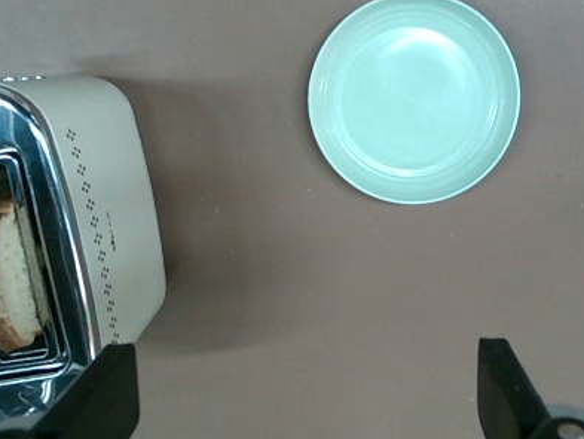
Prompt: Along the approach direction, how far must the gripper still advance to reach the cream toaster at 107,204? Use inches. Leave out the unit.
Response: 11.3

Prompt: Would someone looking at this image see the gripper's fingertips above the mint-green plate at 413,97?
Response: Nope.

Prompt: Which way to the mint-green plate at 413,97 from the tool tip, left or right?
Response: right

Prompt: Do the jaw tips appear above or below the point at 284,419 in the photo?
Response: Above.

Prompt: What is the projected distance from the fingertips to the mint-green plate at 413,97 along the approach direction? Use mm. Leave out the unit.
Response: 400

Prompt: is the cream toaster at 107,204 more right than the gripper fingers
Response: Nope.

